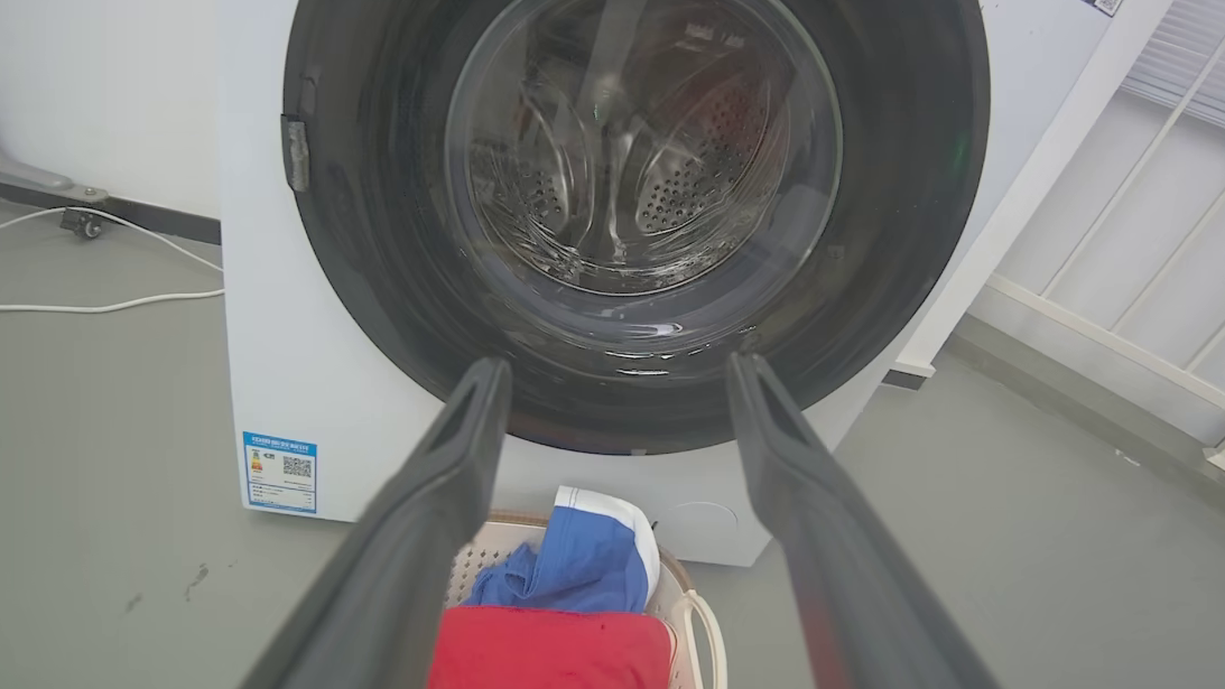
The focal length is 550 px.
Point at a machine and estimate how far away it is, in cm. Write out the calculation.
Location: (605, 166)
Endpoints: (224, 255), (950, 255)
Size in pixels = 950 - 224 = 726 px
Physical size: about 57.2 cm
Depth = focal length * physical size / size in pixels = 550 * 57.2 / 726 = 43.3 cm
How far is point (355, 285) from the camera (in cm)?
41.6
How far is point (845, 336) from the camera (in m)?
0.472
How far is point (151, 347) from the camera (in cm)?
75.7
